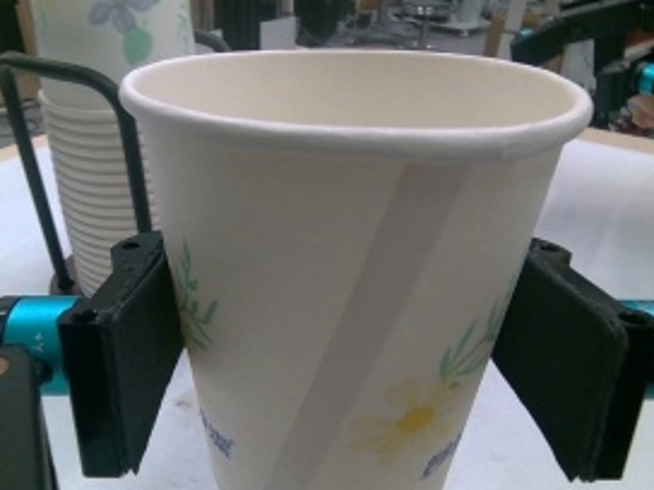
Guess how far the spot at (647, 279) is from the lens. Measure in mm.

roughly 331 mm

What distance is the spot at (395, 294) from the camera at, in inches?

roughly 2.5 in

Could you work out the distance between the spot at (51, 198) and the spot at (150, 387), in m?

roughly 0.341 m

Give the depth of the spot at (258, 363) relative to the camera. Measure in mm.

roughly 73 mm

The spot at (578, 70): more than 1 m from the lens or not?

yes

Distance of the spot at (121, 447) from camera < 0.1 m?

yes

